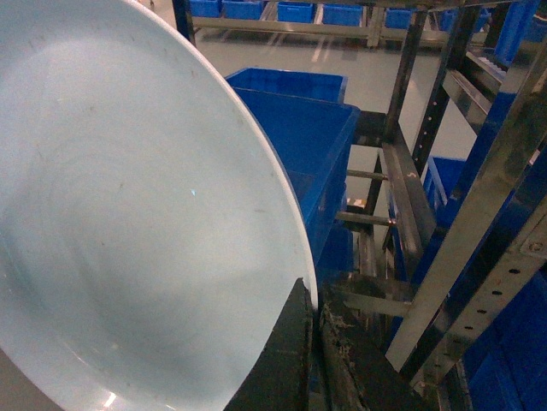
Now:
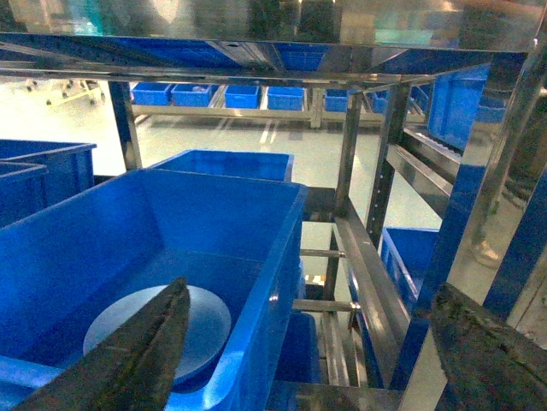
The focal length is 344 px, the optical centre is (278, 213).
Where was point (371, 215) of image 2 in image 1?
[418, 142]
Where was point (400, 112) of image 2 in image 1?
[464, 34]
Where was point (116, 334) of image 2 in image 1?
on the gripper
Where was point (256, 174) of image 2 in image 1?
[309, 95]
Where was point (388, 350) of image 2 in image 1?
[415, 256]
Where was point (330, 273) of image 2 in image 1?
[371, 197]
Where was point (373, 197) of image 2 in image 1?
[424, 124]
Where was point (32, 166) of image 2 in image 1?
hidden
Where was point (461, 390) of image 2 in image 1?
on the gripper
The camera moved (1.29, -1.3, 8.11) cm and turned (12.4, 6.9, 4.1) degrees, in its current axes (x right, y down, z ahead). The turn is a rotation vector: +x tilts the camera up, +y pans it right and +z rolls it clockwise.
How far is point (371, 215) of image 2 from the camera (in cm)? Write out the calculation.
Match in image 1: (418, 142)
Lens distortion: small
Corrected for the turn = (418, 142) rotated by (-12.4, -6.9, -4.1) degrees = (367, 211)
Disparity in x = 367 - 371 = -4 px, too small to triangulate
Estimated depth: about 102.7 cm
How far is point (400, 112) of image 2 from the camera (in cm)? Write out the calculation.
Match in image 1: (464, 34)
Lens distortion: small
Corrected for the turn = (464, 34) rotated by (-12.4, -6.9, -4.1) degrees = (392, 117)
Disparity in x = 392 - 400 = -8 px, too small to triangulate
Estimated depth: about 92.4 cm
